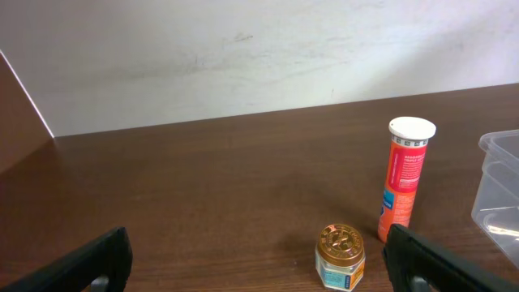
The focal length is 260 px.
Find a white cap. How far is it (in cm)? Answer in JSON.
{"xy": [409, 128], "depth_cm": 21.9}
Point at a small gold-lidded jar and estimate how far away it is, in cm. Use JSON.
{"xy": [339, 248], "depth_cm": 22.1}
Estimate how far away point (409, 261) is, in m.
0.079
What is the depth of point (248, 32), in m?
0.555
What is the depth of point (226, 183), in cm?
40.8
